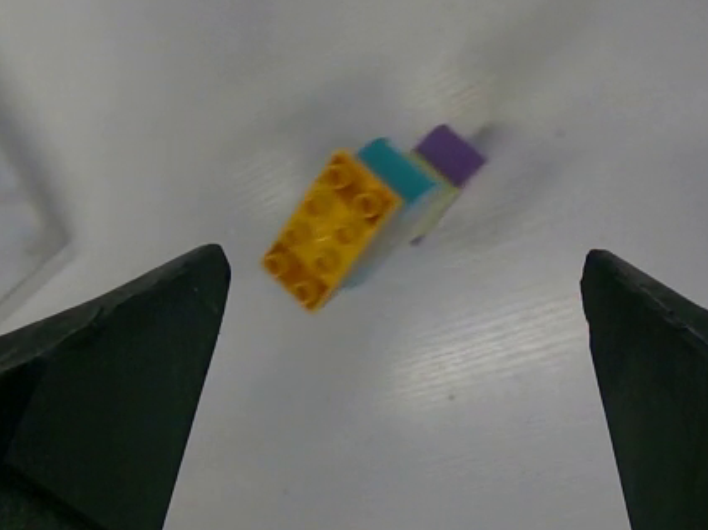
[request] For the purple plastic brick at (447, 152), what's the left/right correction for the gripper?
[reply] 0.6 inches right.
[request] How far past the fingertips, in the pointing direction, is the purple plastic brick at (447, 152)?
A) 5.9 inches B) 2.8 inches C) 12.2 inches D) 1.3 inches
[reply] A) 5.9 inches
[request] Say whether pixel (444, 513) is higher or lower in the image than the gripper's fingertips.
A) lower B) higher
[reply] A) lower
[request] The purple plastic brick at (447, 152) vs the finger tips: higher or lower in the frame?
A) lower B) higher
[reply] B) higher
